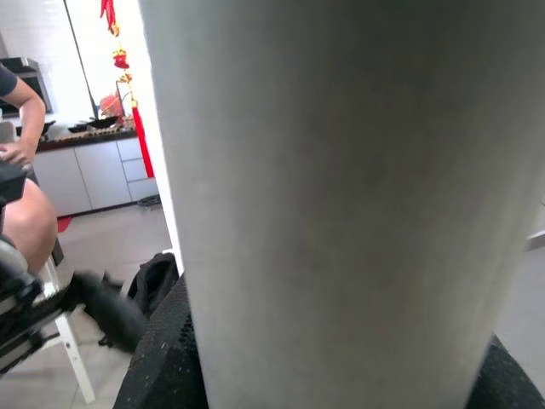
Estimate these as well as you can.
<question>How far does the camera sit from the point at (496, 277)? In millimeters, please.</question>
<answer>approx. 57 mm</answer>
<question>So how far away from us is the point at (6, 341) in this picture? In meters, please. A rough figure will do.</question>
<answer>approx. 0.17 m</answer>
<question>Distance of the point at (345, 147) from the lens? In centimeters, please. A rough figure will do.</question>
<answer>approx. 5 cm</answer>
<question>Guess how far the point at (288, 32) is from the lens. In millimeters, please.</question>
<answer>approx. 42 mm</answer>
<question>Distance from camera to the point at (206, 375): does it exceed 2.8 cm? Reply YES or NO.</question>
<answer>YES</answer>
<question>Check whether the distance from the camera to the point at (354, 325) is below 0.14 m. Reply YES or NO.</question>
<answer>YES</answer>
